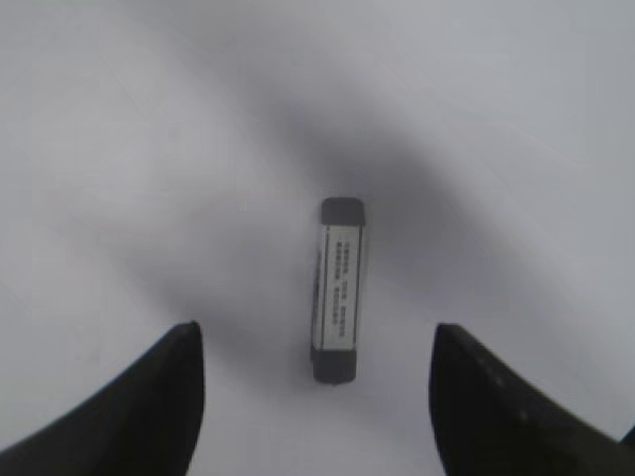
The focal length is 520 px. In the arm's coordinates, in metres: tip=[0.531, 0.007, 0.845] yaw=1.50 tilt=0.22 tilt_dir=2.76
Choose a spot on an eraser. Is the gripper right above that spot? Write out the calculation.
Eraser: pixel (343, 219)
Going straight down, the gripper lands at: (298, 278)
Error right in the image: about 0.015 m
Error up in the image: about 0.023 m
Image right, in the arm's axes = (cos(yaw), sin(yaw)) = (cos(1.50), sin(1.50)) = (0.071, 0.997)
Image up, in the arm's axes = (-sin(yaw), cos(yaw)) = (-0.997, 0.071)
Move = error right * image right + error up * image up = 0.015 * (0.071, 0.997) + 0.023 * (-0.997, 0.071) = (-0.022, 0.017) m
Goal = tip + move = (0.531, 0.007) + (-0.022, 0.017) = (0.509, 0.024) m
Length of the move = sqrt((-0.022)^2 + 0.017^2) = 0.028 m
Lined up (within 0.02 m)? 0.028 >= 0.02, so no
